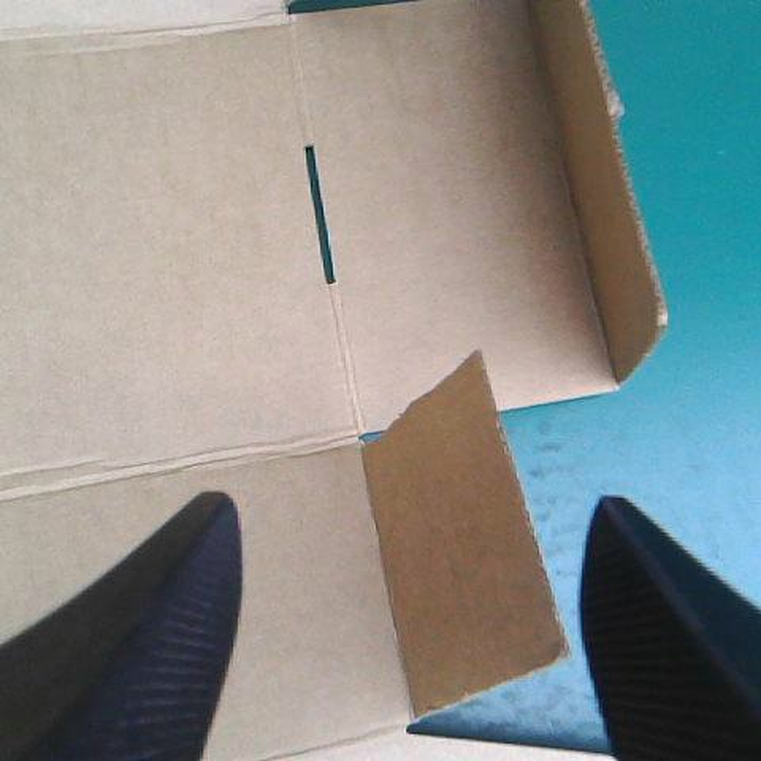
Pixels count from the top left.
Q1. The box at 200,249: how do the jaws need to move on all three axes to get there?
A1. left: 3.1 inches, up: 0.0 inches, forward: 7.5 inches

